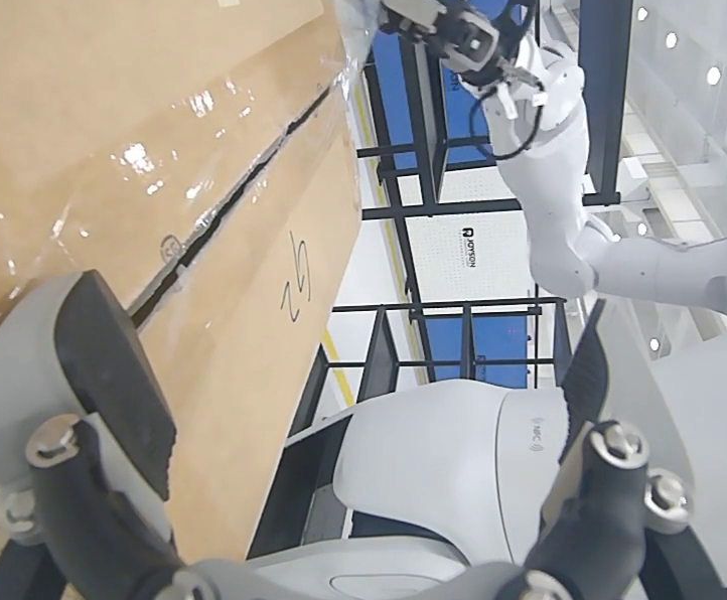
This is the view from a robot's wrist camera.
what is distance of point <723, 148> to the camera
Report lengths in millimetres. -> 4885mm.
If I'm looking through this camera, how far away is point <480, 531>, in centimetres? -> 47.3cm.
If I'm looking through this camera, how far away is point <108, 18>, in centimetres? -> 12.0cm.
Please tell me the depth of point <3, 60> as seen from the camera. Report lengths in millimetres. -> 92mm.
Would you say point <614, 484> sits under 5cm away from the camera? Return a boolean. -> False
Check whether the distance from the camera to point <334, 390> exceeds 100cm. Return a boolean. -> True
